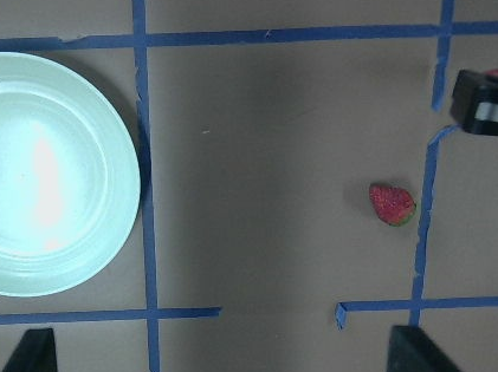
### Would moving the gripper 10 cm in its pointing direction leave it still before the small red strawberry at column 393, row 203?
yes

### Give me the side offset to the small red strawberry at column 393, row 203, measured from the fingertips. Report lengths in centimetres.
right by 15.4 cm

